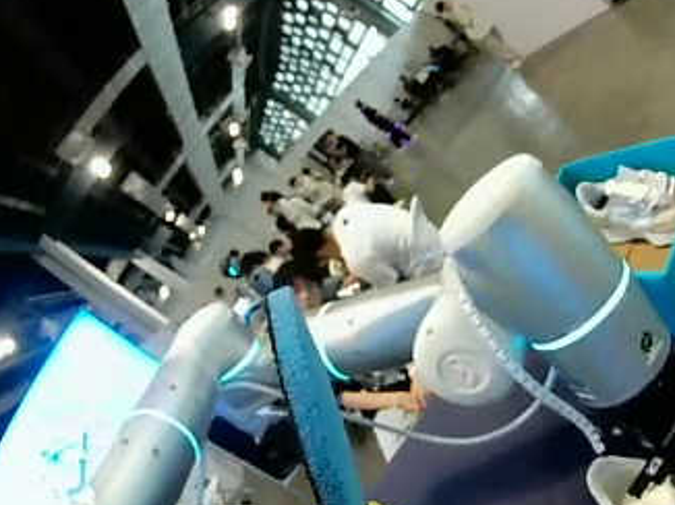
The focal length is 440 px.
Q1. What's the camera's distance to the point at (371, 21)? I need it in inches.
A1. 260.8 in.

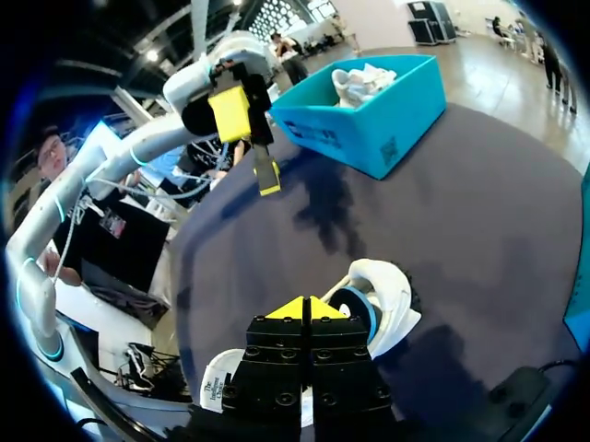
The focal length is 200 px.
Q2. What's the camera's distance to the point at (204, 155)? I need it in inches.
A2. 52.9 in.

